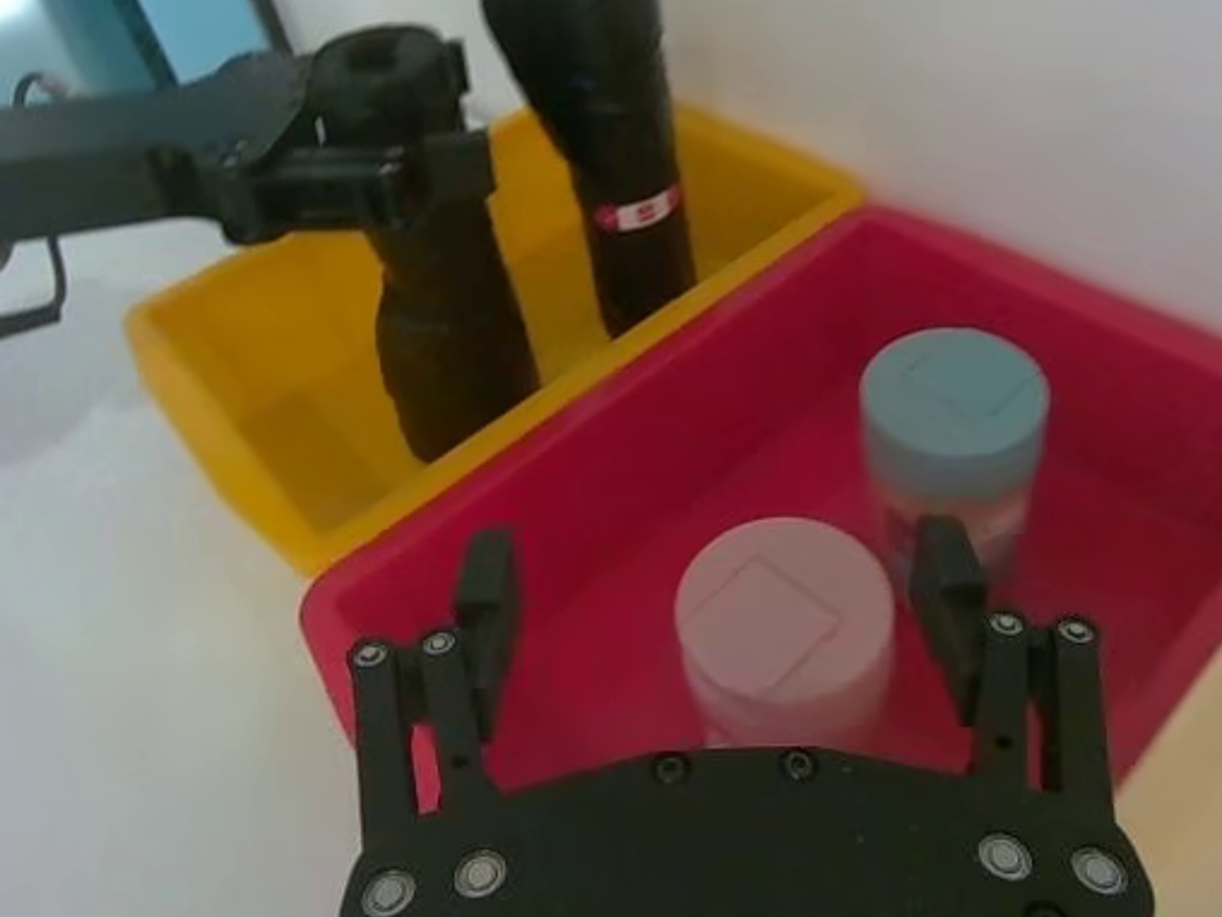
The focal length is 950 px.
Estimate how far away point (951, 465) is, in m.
0.24
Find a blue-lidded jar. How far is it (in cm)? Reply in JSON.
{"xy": [956, 417], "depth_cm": 24.9}
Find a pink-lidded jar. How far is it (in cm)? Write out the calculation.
Location: (782, 617)
Edges: (676, 626), (892, 636)
Apparent size = √((892 - 676)² + (636 - 626)²) = 216 px
Physical size ≈ 4.7 cm
Depth = focal length · physical size / apparent size = 950 · 4.7 / 216 = 20.7 cm
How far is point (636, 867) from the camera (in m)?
0.10
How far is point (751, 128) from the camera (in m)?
0.41
